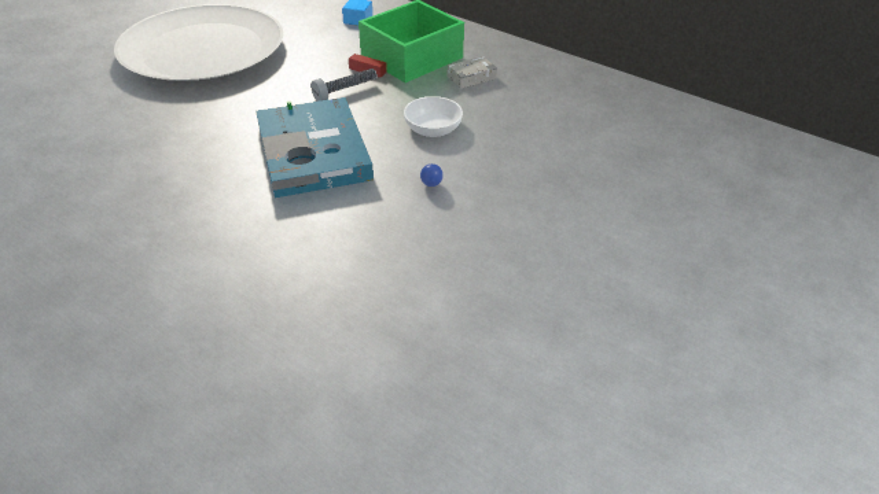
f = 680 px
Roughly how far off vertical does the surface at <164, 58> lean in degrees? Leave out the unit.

90

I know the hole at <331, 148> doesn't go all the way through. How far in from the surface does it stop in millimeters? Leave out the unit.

7

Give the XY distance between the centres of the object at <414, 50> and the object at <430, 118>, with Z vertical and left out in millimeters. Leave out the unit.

187

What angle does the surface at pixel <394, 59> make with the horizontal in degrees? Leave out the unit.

90

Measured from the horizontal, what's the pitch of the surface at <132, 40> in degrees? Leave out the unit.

28

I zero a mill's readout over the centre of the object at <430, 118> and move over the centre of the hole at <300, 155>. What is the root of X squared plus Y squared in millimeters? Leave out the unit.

185

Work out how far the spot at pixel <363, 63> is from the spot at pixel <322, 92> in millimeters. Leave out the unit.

100

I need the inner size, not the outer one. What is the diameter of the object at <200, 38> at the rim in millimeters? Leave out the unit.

232

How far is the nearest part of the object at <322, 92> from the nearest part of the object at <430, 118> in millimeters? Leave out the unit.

89

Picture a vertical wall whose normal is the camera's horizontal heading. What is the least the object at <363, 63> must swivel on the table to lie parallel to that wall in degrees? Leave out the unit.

28

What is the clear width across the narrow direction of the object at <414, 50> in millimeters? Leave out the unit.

92

